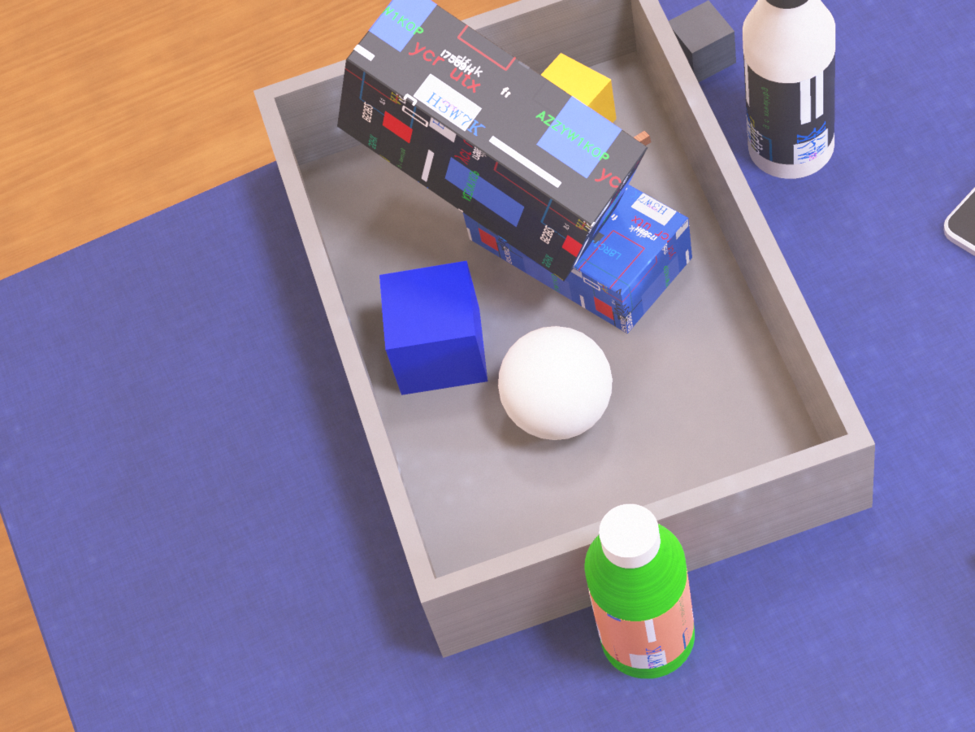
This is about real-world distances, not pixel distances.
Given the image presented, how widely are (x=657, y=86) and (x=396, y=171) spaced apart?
0.589 ft

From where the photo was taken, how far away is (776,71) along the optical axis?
1202mm

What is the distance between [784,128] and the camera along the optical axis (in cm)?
124.6

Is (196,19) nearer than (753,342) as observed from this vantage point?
No

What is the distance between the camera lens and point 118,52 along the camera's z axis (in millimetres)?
2314

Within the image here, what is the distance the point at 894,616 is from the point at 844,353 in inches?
6.79

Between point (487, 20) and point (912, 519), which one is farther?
point (487, 20)

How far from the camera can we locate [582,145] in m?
1.139

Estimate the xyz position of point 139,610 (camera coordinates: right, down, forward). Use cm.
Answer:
(-20.5, 14.4, 119.6)

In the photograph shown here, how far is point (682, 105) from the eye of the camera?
4.130ft

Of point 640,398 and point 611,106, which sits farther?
point 611,106

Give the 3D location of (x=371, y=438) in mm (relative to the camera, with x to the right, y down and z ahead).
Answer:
(-65, 41, 1147)

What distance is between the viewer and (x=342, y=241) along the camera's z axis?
131.0 centimetres

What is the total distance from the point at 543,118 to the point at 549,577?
0.256 m

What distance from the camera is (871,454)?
1.109m

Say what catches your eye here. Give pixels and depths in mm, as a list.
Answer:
- cube [433, 328]: 1201 mm

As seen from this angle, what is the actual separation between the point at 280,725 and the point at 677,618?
237 millimetres

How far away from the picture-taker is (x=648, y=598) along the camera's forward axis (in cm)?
104.8
